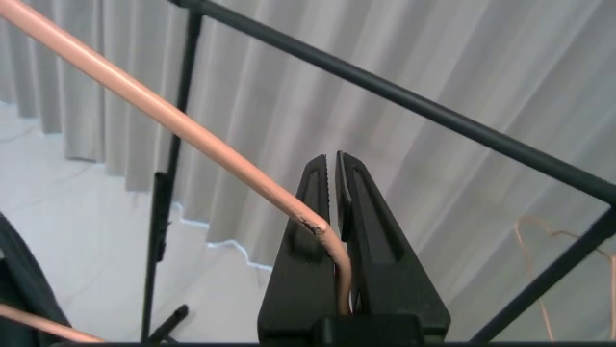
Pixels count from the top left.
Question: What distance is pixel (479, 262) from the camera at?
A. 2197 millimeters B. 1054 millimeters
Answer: B. 1054 millimeters

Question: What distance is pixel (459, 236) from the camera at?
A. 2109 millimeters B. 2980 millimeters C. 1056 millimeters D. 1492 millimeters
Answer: C. 1056 millimeters

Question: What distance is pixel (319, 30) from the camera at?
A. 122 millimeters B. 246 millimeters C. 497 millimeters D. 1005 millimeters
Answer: D. 1005 millimeters

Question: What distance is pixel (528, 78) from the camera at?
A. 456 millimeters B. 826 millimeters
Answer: B. 826 millimeters

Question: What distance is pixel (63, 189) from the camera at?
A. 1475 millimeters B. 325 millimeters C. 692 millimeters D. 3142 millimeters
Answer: A. 1475 millimeters

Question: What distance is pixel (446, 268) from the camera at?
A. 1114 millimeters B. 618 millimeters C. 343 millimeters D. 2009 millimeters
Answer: A. 1114 millimeters

